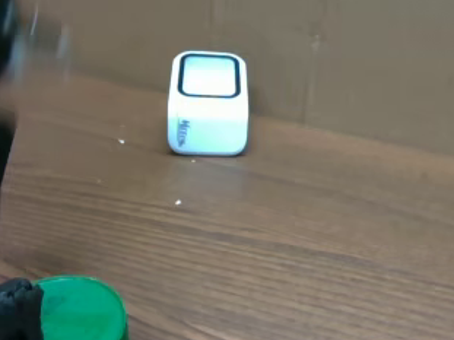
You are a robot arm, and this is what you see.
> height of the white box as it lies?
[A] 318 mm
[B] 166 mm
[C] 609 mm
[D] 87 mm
[D] 87 mm
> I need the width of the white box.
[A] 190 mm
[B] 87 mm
[B] 87 mm
